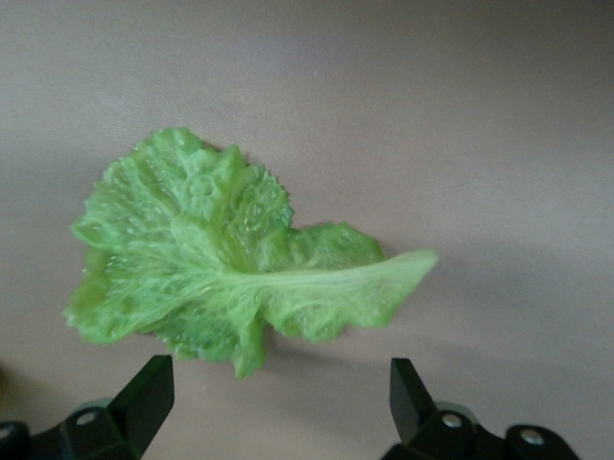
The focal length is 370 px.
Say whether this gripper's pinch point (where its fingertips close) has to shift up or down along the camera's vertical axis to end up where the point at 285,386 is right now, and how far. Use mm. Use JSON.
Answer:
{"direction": "down", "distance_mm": 25}

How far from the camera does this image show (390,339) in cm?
19.9

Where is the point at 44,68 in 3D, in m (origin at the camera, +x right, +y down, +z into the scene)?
(-0.136, -0.084, 0.189)

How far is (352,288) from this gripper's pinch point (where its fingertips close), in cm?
4.6

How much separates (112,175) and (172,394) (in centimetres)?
10.9

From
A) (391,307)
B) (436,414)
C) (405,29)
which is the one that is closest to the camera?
(436,414)

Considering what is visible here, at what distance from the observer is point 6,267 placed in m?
0.200

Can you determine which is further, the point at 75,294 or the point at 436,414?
the point at 75,294

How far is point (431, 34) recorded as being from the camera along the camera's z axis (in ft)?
0.600

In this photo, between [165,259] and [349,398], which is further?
[349,398]

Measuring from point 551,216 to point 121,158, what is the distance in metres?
0.222

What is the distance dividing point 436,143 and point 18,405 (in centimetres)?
27.1

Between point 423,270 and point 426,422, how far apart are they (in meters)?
0.065

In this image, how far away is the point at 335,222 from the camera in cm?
19.3

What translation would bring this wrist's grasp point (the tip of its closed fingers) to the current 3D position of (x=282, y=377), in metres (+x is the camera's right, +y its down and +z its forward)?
(-0.004, 0.020, 0.039)

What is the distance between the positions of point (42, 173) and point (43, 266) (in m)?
0.050

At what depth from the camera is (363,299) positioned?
165 millimetres

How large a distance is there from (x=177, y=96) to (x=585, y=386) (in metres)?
0.266

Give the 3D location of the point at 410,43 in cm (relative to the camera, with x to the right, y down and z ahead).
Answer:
(5.0, -9.4, 18.4)

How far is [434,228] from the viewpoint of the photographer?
0.192 metres

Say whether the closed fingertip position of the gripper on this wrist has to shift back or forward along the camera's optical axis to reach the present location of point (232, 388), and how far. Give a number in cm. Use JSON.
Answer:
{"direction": "forward", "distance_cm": 4.0}

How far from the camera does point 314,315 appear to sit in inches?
6.96

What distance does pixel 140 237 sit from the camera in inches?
7.10

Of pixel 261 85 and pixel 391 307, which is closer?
pixel 391 307

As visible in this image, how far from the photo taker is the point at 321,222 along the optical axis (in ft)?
0.635

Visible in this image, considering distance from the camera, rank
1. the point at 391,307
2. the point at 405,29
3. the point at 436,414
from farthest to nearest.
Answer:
the point at 405,29 → the point at 391,307 → the point at 436,414

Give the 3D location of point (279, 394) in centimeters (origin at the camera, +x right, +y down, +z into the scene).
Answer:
(-1.6, 9.0, 20.4)
